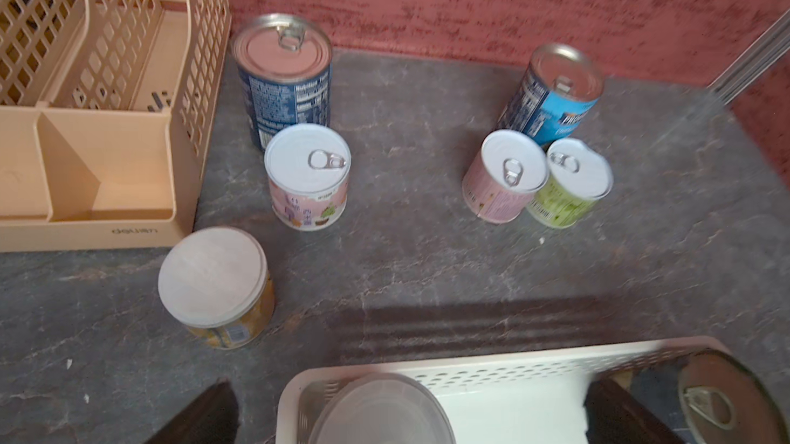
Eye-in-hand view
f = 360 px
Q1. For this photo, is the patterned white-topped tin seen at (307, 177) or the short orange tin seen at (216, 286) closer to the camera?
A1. The short orange tin.

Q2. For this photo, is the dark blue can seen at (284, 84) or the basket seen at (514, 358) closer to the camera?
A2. The basket.

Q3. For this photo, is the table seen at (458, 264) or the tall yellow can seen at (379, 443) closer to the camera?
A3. The tall yellow can.

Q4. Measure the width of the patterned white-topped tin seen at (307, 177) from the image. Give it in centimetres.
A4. Approximately 7.0 cm.

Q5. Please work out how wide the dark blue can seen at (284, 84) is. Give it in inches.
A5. Approximately 3.0 in.

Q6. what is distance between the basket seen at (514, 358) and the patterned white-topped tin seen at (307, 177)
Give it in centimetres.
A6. Approximately 21.4 cm.

